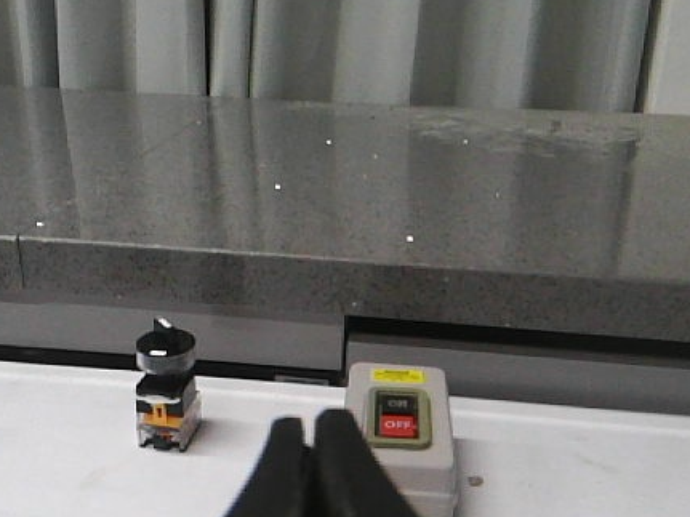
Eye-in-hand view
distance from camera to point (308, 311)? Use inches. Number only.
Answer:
20.6
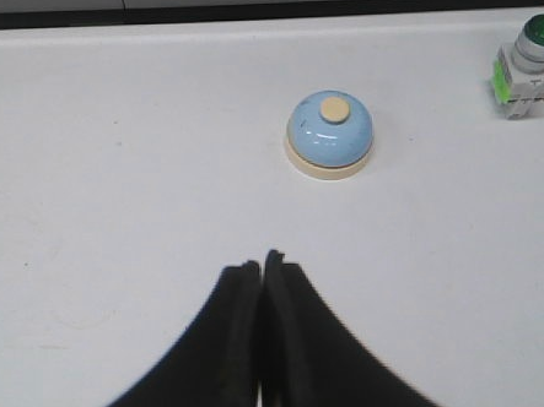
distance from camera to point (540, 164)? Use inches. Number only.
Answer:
17.0
